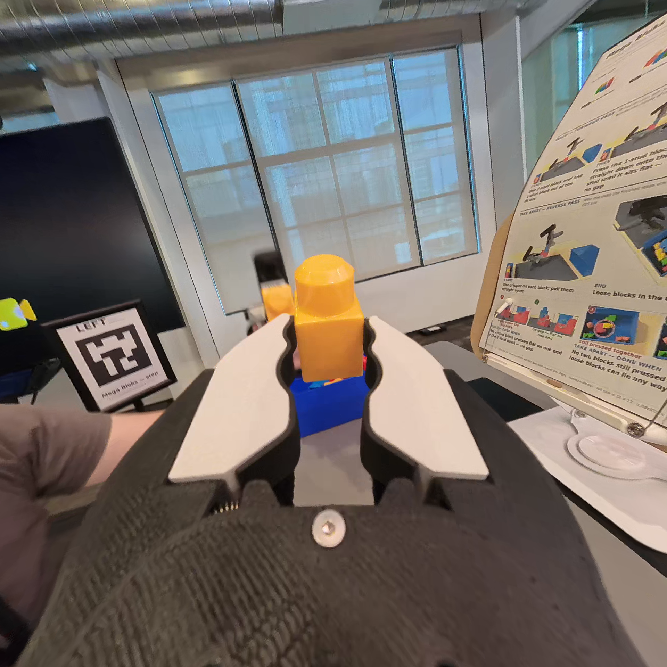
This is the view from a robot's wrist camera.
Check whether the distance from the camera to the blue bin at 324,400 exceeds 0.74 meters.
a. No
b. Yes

a

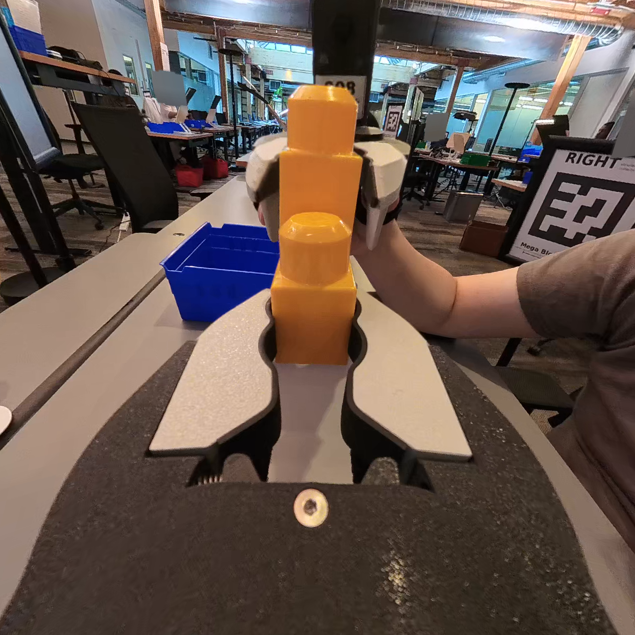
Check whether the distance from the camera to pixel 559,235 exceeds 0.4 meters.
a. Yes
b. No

a

